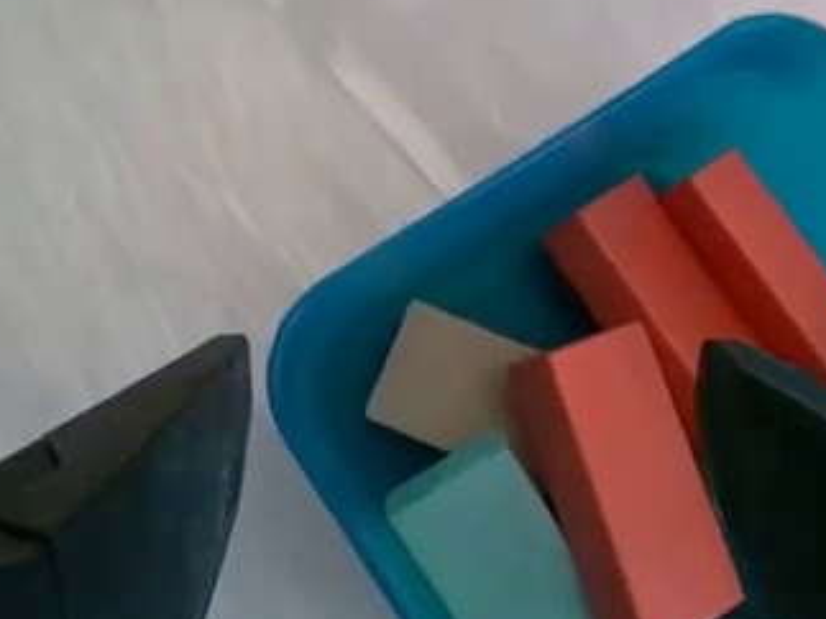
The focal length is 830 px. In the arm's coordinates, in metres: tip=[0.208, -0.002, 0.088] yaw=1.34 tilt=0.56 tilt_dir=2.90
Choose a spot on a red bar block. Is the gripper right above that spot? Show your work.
Red bar block: at (592, 410)
Going straight down, the gripper lands at: (447, 387)
Gap right in the picture ≈ 0.028 m
Gap up in the picture ≈ -0.005 m
Picture right, in the arm's axes = (cos(yaw), sin(yaw)) = (cos(1.34), sin(1.34)) = (0.229, 0.973)
Picture up, in the arm's axes = (-sin(yaw), cos(yaw)) = (-0.973, 0.229)
Move = gap right · picture right + gap up · picture up = 0.028 · (0.229, 0.973) + (-0.005) · (-0.973, 0.229) = (0.011, 0.026) m
New position = tip + move = (0.208, -0.002) + (0.011, 0.026) = (0.219, 0.024) m
Length of the move = √(0.011² + 0.026²) = 0.028 m
Lined up (within 0.02 m)? 0.028 ≥ 0.02, so no
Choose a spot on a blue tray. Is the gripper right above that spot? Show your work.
Blue tray: at (773, 93)
Going straight down, the gripper lands at: (447, 387)
Gap right in the picture ≈ 0.067 m
Gap up in the picture ≈ 0.060 m
Picture right, in the arm's axes = (cos(yaw), sin(yaw)) = (cos(1.34), sin(1.34)) = (0.229, 0.973)
Picture up, in the arm's axes = (-sin(yaw), cos(yaw)) = (-0.973, 0.229)
Move = gap right · picture right + gap up · picture up = 0.067 · (0.229, 0.973) + 0.060 · (-0.973, 0.229) = (-0.043, 0.079) m
New position = tip + move = (0.208, -0.002) + (-0.043, 0.079) = (0.165, 0.077) m
Length of the move = √((-0.043)² + 0.079²) = 0.090 m
Lined up (within 0.02 m)? 0.090 ≥ 0.02, so no
